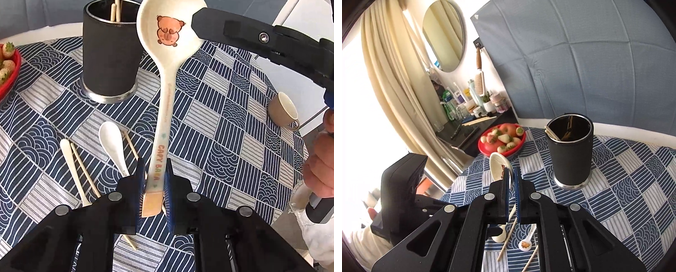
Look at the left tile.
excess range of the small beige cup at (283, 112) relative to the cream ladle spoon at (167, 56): 12 in
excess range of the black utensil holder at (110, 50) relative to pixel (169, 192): 4 in
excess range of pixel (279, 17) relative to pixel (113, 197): 19 in
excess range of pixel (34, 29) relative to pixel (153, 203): 8 in
